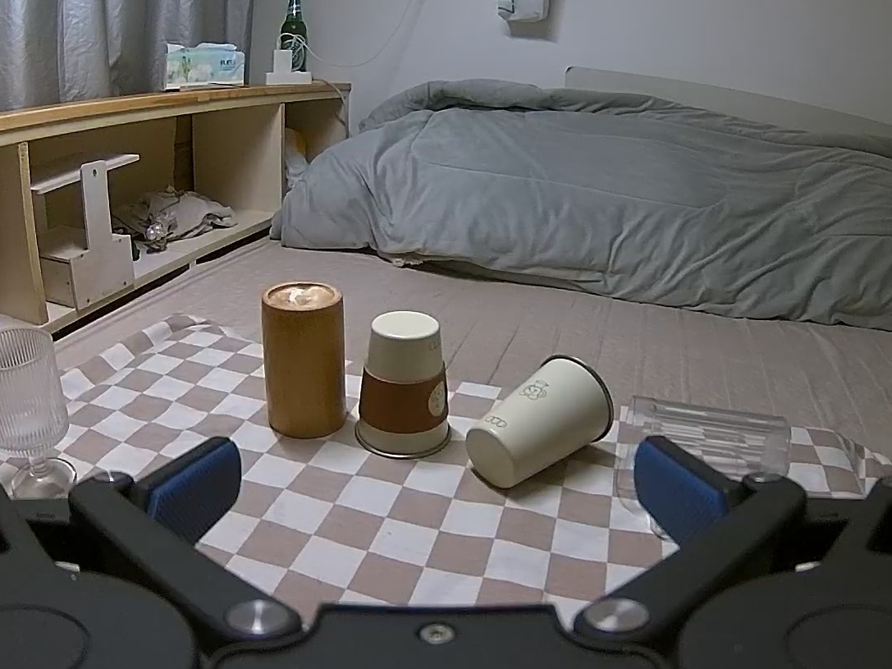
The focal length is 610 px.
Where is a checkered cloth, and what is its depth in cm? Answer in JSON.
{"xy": [327, 522], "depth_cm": 41.0}
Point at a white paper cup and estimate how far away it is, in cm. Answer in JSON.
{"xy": [559, 410], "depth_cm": 46.2}
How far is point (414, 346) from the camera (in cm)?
47.6
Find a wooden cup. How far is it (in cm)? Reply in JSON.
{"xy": [299, 314], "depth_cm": 47.7}
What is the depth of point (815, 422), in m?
0.674
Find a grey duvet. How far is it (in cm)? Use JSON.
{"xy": [623, 196], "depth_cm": 112.7}
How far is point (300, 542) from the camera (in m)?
0.387
